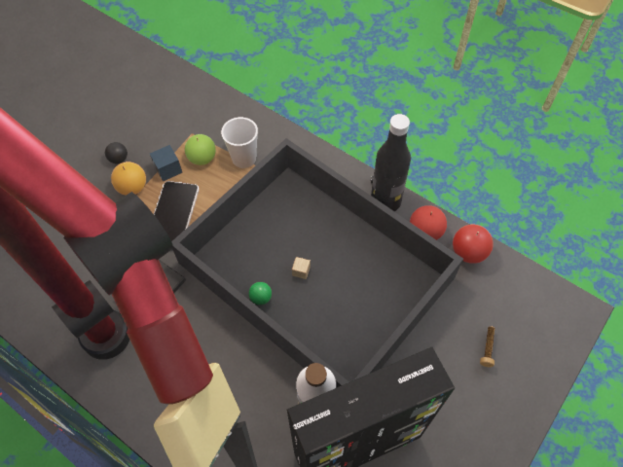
[request] Estimate the camera's range to the bolt at [489, 349]. Use cm. Roughly is fine.
[reply] 101 centimeters
[request] What depth does the camera see the ball at [260, 293] at, in cm? Roughly is fine.
[reply] 104 centimeters
[request] need distance the point at [339, 192] to the cup at [240, 135]
Use cm. Roughly is fine.
[reply] 23 centimeters
